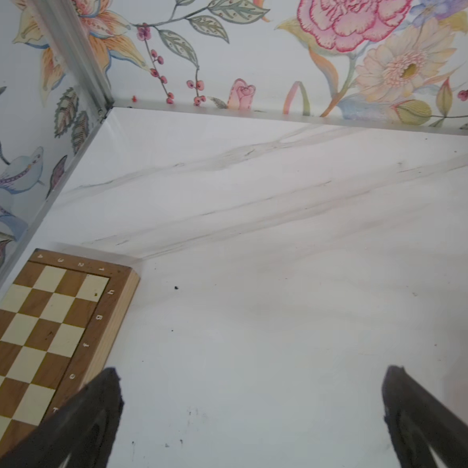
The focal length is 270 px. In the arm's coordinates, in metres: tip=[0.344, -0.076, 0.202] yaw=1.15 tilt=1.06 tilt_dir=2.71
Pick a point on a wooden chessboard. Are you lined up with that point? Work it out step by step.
Wooden chessboard: pixel (32, 350)
Where the gripper would land if lowered vertically: (252, 407)
Gap right in the picture ≈ -0.210 m
Gap up in the picture ≈ 0.044 m
Picture right, in the arm's axes = (cos(yaw), sin(yaw)) = (cos(1.15), sin(1.15)) = (0.408, 0.913)
Picture up, in the arm's axes = (-sin(yaw), cos(yaw)) = (-0.913, 0.408)
Move = gap right × picture right + gap up × picture up = -0.210 × (0.408, 0.913) + 0.044 × (-0.913, 0.408) = (-0.126, -0.174) m
Goal = tip + move = (0.344, -0.076) + (-0.126, -0.174) = (0.218, -0.250) m
Length of the move = √((-0.126)² + (-0.174)²) = 0.215 m
Lined up (within 0.02 m)? 0.215 ≥ 0.02, so no
